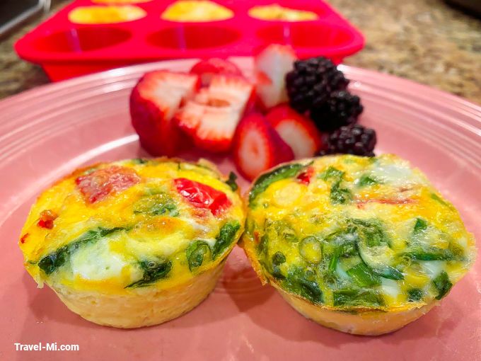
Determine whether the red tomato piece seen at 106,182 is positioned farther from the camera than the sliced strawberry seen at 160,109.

No.

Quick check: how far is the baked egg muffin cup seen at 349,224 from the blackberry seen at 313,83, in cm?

8.3 cm.

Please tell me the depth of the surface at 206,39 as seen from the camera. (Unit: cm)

39.1 cm.

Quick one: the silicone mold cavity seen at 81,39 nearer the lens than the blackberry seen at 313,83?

No.

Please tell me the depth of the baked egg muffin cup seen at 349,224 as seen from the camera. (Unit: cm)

21.7 cm.

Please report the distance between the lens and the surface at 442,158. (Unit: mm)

280 mm.

